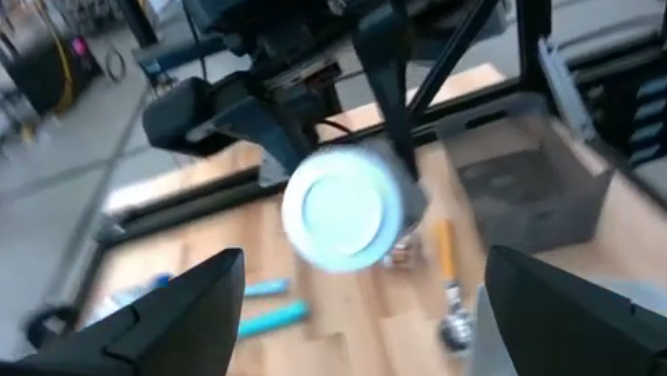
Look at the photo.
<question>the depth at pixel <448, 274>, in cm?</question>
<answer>about 48.7 centimetres</answer>
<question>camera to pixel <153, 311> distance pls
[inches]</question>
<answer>about 2.8 inches</answer>
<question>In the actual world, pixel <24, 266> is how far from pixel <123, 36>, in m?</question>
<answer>about 3.711 metres</answer>
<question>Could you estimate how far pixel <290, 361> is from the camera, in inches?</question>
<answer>about 18.4 inches</answer>
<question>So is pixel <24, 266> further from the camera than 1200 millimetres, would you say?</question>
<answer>yes</answer>
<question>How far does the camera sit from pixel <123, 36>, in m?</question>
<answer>about 5.279 metres</answer>
